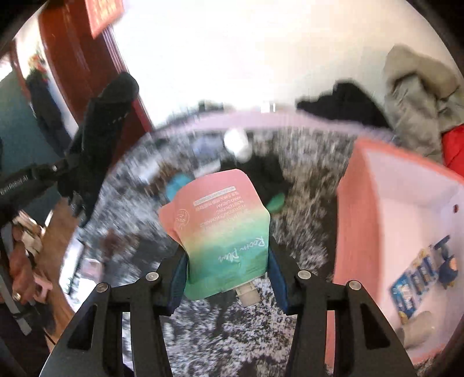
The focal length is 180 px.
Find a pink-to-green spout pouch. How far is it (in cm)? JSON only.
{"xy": [223, 223], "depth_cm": 9.9}
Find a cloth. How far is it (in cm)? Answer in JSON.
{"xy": [232, 333], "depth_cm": 19.1}
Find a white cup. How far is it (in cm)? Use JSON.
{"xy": [236, 142], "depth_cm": 40.3}
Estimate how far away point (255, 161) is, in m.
0.317
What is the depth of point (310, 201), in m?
0.304
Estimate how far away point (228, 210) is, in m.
0.102
